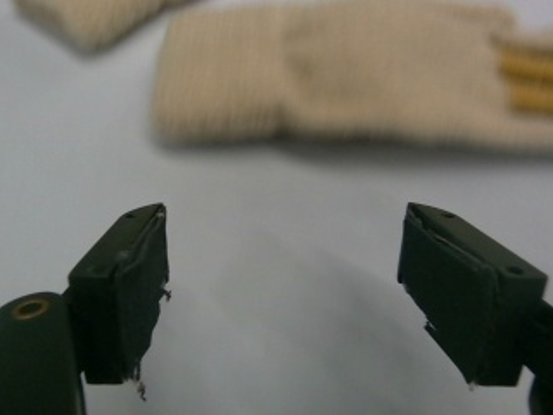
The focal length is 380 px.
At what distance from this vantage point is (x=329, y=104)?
0.14 m

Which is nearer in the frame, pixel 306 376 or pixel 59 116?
pixel 306 376

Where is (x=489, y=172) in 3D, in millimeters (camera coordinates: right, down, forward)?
(83, -14, 152)

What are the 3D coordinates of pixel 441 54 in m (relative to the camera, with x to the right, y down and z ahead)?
(0.063, -0.058, 0.147)

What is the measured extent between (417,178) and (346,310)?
0.06m

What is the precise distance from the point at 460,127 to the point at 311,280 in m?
0.07

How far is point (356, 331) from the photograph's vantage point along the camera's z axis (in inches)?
4.79

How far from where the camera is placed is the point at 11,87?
17.3cm

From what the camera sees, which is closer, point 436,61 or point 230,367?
point 230,367

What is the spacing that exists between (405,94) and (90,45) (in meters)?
0.15

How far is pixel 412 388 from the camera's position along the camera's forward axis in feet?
0.38

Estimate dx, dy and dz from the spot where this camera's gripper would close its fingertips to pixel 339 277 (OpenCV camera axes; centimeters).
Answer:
(2.0, 1.7, 1.7)

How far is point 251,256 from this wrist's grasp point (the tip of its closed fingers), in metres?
0.03

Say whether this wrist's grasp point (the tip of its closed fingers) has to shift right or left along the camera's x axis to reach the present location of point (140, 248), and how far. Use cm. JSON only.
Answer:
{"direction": "left", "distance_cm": 2.9}

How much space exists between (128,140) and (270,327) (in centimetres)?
9.8

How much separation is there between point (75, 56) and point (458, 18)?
0.18m

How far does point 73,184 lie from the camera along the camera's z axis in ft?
0.48

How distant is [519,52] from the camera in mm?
158

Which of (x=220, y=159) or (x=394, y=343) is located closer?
(x=394, y=343)

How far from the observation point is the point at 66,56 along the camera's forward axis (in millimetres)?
184

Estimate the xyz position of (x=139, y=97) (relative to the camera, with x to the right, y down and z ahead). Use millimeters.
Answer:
(-64, -51, 170)

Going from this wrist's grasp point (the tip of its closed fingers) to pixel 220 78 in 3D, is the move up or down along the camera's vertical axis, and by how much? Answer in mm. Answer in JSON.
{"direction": "up", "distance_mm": 57}

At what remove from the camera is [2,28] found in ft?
0.64

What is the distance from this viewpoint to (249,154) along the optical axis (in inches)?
6.02

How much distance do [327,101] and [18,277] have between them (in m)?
0.13
